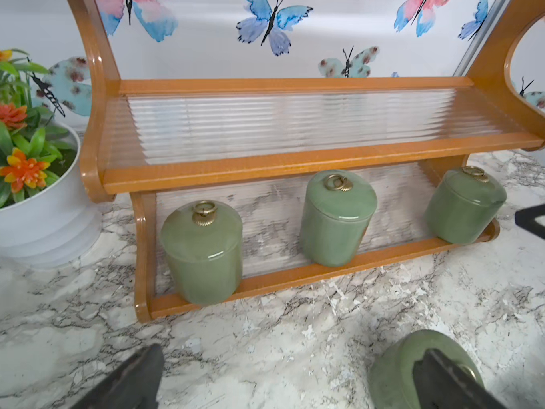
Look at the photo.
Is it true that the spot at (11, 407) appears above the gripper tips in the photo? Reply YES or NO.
NO

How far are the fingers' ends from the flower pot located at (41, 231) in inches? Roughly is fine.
11 inches

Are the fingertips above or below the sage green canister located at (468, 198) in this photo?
below

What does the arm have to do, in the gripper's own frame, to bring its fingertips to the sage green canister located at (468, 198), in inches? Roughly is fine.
9 inches right, 2 inches down and 9 inches forward

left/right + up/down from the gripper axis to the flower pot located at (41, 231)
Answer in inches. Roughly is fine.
9 inches left and 2 inches down

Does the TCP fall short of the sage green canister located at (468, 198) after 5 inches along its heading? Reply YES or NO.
YES

